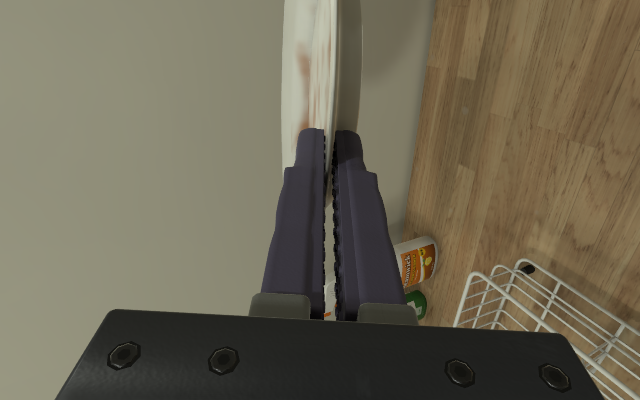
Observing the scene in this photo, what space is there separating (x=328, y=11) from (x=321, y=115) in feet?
0.209

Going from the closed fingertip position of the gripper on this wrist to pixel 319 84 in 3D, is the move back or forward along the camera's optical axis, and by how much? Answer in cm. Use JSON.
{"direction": "forward", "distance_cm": 8.9}

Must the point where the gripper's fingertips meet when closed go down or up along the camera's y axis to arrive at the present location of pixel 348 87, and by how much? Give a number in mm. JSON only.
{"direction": "up", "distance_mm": 26}

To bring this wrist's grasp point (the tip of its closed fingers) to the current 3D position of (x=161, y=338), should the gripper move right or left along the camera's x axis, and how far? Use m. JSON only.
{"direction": "left", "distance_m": 0.029}

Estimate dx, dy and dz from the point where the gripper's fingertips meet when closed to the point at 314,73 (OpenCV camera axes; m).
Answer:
(-0.008, -0.072, 0.111)

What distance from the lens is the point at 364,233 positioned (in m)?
0.100

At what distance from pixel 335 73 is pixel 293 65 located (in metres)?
0.209

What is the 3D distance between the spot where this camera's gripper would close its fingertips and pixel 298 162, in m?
0.037

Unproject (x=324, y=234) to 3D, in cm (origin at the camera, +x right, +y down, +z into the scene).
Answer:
(0.1, 1.0, 10.2)

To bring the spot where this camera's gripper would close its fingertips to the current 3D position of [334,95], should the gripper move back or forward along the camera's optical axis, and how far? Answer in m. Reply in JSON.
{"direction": "back", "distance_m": 0.046}

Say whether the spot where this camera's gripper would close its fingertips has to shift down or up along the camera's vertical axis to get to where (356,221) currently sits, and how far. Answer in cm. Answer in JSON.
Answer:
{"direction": "down", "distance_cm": 3.1}

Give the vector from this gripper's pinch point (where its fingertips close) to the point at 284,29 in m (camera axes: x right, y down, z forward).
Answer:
(-0.036, -0.129, 0.160)

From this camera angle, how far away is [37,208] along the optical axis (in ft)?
1.664

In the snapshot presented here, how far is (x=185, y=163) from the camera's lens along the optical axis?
573mm

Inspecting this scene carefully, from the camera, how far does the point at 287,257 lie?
9.0 centimetres

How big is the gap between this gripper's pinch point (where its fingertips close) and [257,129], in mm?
459

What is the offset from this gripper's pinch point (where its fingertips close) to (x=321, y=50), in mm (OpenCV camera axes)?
(-3, -77, 81)

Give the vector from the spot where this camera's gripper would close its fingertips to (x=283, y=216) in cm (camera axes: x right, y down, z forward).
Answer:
(-1.4, 2.9, -6.2)

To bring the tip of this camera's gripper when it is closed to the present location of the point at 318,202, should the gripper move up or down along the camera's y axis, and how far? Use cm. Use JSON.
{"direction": "down", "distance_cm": 2.5}

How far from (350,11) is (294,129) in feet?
0.545
